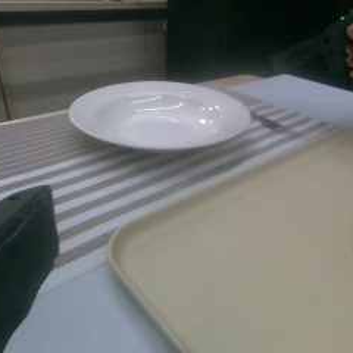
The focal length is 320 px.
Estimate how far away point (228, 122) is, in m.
0.380
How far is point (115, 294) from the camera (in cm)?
20.0
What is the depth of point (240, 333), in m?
0.178
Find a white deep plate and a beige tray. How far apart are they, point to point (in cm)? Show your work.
White deep plate: pixel (159, 114), depth ≈ 44.0 cm
Beige tray: pixel (303, 243), depth ≈ 24.3 cm
Difference in the image plane ≈ 18.1 cm
Depth difference = 44.0 - 24.3 = 19.7 cm
Total distance = √(difference in the image plane² + depth difference²) = √(18.1² + 19.7²) = 26.8 cm
